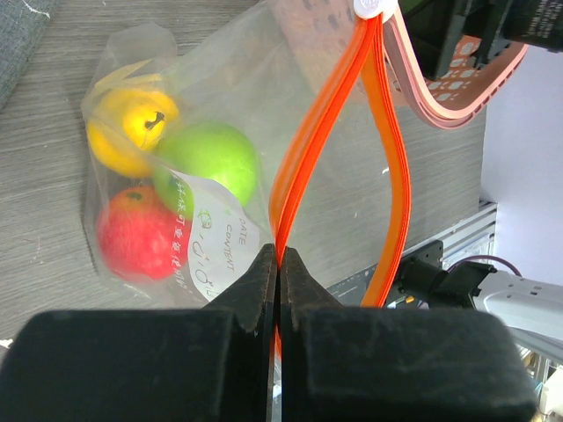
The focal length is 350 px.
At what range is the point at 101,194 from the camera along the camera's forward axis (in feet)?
1.014

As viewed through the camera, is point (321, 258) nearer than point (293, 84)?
No

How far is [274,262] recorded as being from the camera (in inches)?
4.80

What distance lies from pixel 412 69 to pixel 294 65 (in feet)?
0.523

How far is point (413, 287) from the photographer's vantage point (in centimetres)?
56.7

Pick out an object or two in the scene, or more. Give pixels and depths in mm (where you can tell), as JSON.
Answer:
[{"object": "zipper", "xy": [308, 149]}, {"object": "yellow fruit", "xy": [132, 127], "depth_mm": 277}, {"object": "green fruit", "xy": [210, 163], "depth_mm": 277}, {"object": "red fruit", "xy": [132, 233], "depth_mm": 282}]

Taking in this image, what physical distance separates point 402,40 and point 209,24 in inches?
7.43

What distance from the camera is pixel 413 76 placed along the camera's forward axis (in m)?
0.264

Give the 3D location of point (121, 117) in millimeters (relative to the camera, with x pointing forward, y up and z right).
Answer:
(278, 77, -130)

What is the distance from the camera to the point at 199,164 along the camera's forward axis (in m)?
0.274

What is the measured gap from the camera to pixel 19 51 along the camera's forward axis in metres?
0.250

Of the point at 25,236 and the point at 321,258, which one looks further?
the point at 321,258

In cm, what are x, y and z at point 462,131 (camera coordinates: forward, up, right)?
(61.9, 14.7, 32.6)

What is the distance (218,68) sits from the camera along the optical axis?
34.6 centimetres

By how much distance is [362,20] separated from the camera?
131 mm

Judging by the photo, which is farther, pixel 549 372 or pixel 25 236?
pixel 549 372

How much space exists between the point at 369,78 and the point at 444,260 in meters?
0.628

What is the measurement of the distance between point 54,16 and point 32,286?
0.225 metres
